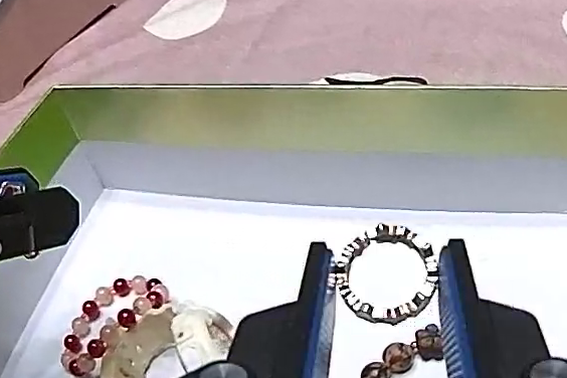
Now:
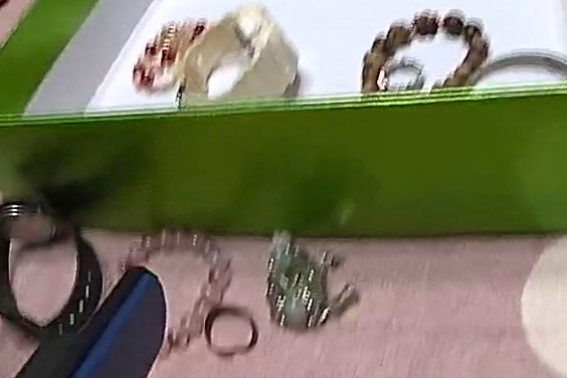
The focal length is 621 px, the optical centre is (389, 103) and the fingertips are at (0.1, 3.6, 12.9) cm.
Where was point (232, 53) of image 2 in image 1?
[180, 343]
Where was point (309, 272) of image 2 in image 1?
out of view
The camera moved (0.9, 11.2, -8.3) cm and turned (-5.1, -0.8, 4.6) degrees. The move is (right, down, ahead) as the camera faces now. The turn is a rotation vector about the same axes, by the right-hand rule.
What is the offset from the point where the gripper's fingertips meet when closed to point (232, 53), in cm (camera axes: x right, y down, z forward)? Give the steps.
In image 1: (180, 343)
Lens distortion: too large to triangulate
Estimated depth ≈ 32.6 cm
Right of the camera ≈ -8.5 cm
Down from the camera ≈ -2.7 cm
From the fingertips = (right, down, depth) - fingertips = (-8.5, -2.7, 32.6) - (0.1, 3.6, 12.9) = (-8.6, -6.3, 19.7) cm
Between the fingers? no
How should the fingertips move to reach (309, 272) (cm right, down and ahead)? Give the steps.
In image 1: out of view, so can't triangulate
Estimated depth ≈ 21.7 cm
Right of the camera ≈ -2.9 cm
Down from the camera ≈ 6.1 cm
From the fingertips = (right, down, depth) - fingertips = (-2.9, 6.1, 21.7) - (0.1, 3.6, 12.9) = (-3.0, 2.5, 8.8) cm
Between the fingers? no
